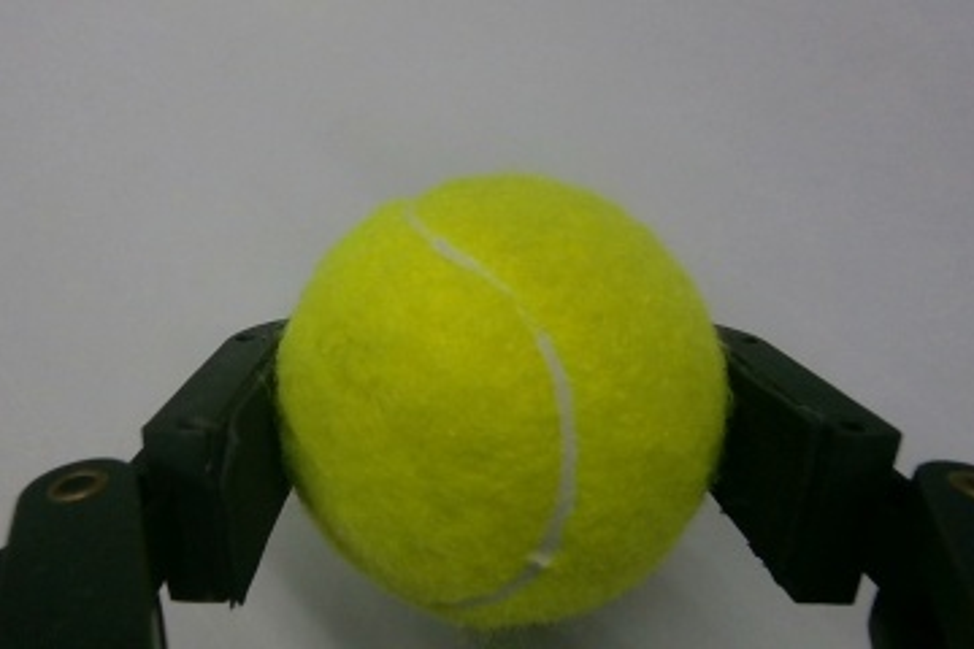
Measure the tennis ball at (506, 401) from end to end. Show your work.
Physical span ≈ 5.8 cm
Edge pixels: (319, 265), (680, 527)
Span in pixels = √((680 − 319)² + (527 − 265)²) = 446 px
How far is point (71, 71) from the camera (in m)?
0.186
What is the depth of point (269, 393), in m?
0.083
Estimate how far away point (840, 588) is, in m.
0.071
